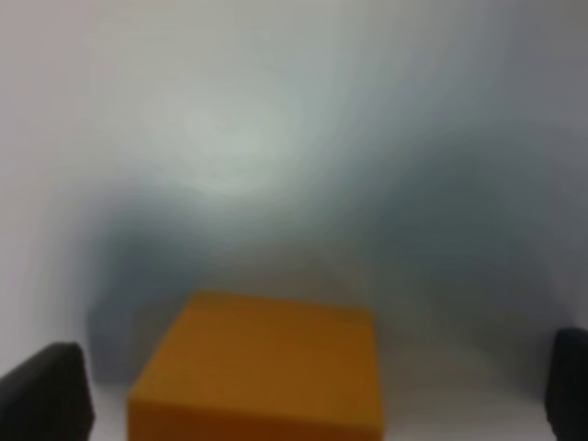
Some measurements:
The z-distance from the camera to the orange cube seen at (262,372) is 9.4 cm.
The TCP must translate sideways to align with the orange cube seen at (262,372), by 1.0 cm to the left.
